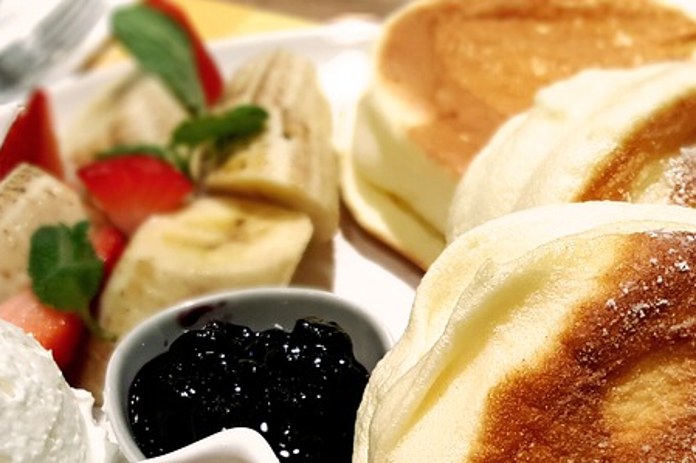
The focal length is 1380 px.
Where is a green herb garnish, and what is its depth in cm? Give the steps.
Location: (65, 270)
Opposite edges: (50, 225), (98, 336)
Size in pixels = sqrt((98 - 50)^2 + (336 - 225)^2) = 121 px
Real size: about 2.5 cm
Distance = focal length * real size / size in pixels = 1380 * 2.5 / 121 = 28.5 cm
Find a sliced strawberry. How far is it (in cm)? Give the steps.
Location: (135, 188)
Opposite edges: (81, 183), (192, 189)
Size in pixels = sqrt((192 - 81)^2 + (189 - 183)^2) = 111 px
Real size: about 2.5 cm
Distance = focal length * real size / size in pixels = 1380 * 2.5 / 111 = 31.1 cm
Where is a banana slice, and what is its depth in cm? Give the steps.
Location: (194, 264)
Opposite edges: (76, 375), (296, 211)
Size in pixels = sqrt((296 - 76)^2 + (375 - 211)^2) = 274 px
Real size: about 5.9 cm
Distance = focal length * real size / size in pixels = 1380 * 5.9 / 274 = 29.7 cm
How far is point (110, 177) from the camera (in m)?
0.31
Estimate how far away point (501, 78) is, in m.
0.32
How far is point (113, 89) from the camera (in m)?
0.34
